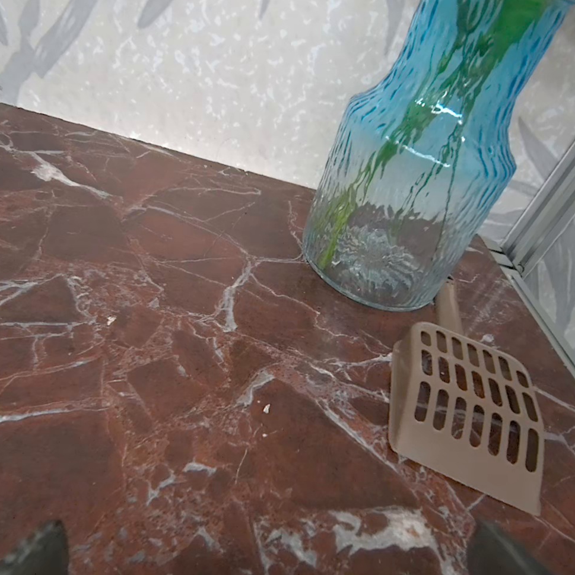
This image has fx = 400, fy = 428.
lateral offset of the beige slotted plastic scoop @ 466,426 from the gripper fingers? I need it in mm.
Lining my fingers up with the beige slotted plastic scoop @ 466,426 takes a sideways move of 112 mm to the right.
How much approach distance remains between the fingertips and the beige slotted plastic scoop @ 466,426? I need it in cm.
Ignoring sideways offset, the beige slotted plastic scoop @ 466,426 is ahead of the fingertips along the gripper's axis by 11.3 cm.
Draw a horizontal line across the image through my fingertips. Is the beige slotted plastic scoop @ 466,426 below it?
No.
